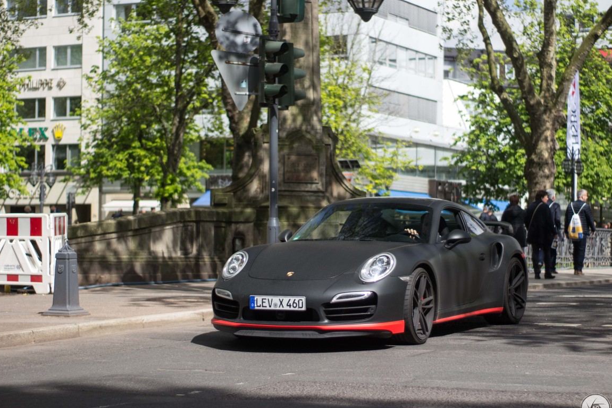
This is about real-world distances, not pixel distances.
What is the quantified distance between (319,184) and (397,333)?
987 centimetres

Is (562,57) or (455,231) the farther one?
(562,57)

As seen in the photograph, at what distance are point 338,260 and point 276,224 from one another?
379 centimetres

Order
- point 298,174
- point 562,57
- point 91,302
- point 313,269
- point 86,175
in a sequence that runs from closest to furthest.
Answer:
1. point 313,269
2. point 91,302
3. point 298,174
4. point 562,57
5. point 86,175

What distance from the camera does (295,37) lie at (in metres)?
18.0

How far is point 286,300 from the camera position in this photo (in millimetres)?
7927

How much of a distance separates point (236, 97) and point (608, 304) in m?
5.84

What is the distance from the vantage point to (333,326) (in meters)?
7.84

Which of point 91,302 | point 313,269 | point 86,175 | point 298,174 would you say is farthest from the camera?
point 86,175

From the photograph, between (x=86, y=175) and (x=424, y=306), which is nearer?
(x=424, y=306)

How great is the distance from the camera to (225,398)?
587cm

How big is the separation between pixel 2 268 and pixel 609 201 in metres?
42.2

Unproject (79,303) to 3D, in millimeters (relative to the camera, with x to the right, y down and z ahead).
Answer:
(-2713, 1191, 11547)

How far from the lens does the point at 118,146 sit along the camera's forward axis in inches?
1849

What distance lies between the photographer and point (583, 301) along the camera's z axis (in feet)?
45.0

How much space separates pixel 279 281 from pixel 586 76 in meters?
42.8

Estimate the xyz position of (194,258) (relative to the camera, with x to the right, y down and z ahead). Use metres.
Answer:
(-2.07, 1.01, 17.83)

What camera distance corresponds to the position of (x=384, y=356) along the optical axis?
25.5 feet

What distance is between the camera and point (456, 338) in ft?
29.9

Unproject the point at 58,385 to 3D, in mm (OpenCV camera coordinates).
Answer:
(-1670, 1226, 6502)

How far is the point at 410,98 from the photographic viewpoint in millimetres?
60776

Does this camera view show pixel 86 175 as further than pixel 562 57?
Yes

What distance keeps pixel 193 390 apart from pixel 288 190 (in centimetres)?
1169
